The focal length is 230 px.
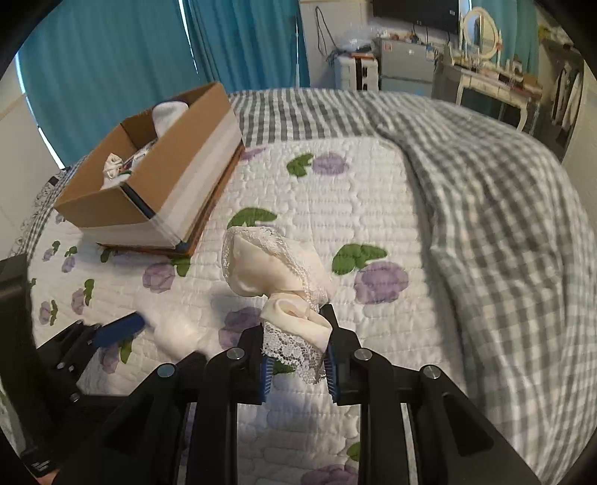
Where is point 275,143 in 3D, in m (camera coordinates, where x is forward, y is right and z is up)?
(0.287, -0.030, 0.145)

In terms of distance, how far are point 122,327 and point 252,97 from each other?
1.542ft

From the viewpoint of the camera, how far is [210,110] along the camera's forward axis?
0.19m

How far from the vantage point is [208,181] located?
21.6cm

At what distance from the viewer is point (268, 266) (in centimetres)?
10.9

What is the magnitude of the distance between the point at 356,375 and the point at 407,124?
34.5cm

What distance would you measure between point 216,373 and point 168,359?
0.13 metres

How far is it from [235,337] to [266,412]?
0.203 ft

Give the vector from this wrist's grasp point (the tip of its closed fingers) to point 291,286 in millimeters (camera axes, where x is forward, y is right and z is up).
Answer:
(-25, -4, 20)

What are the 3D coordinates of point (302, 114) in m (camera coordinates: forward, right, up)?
(0.322, 0.007, 0.216)

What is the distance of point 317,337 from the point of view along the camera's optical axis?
87 millimetres

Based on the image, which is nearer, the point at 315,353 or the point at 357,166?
the point at 315,353

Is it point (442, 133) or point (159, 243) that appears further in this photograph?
point (442, 133)

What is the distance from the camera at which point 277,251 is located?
11.1cm

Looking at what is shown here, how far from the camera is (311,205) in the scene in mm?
221

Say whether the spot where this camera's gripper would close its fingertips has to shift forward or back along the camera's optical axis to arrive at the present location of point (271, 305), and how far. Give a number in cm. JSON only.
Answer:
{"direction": "back", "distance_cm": 3.2}

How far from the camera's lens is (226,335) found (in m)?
0.16

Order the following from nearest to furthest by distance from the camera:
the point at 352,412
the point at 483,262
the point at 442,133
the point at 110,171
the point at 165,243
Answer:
the point at 352,412 < the point at 483,262 < the point at 165,243 < the point at 110,171 < the point at 442,133

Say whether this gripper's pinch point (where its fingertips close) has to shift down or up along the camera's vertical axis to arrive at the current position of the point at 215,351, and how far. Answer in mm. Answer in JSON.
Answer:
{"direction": "down", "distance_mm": 41}

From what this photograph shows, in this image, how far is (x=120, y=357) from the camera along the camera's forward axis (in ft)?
0.51

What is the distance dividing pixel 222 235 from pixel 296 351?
161 millimetres

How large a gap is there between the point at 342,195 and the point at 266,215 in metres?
0.08

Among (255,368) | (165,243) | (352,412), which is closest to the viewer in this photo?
(255,368)

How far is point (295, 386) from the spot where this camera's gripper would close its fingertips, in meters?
0.06

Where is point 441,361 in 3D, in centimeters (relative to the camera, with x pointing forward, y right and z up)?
(12.0, 9.8, -7.6)

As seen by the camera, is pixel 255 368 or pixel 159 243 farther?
pixel 159 243

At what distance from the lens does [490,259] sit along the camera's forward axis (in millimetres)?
139
